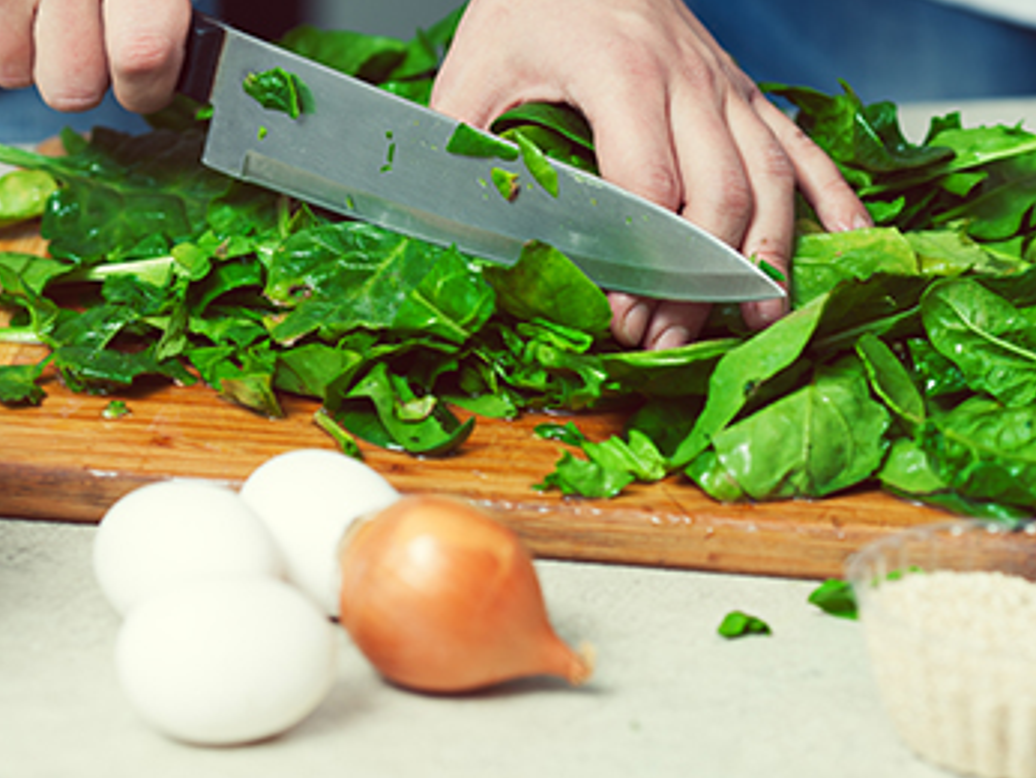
Input: The knife near (435, 181): how wide? Reply in plain English.
Output: Around 3.8 centimeters across.
Input: the depth at the white egg near (226, 659)? Reply in plain English.
Output: The camera is 53.9 centimeters from the white egg near (226, 659).
Input: Is the white egg near (226, 659) more than 2 centimeters in width?
Output: Yep.
Input: When you look at this picture and think about how far things are from the camera, which would you say is nearer, the knife near (435, 181) or the onion near (447, 599)? Reply in plain English.
Output: Should be the onion.
Input: At what distance from the camera does the glass bowl near (1025, 644) appear? Reply in plain English.
Output: I'd say 55.3 centimeters.
Input: Depth to the wooden cutting board near (483, 474), please. Reply in plain English.
Output: That's 67.2 centimeters.
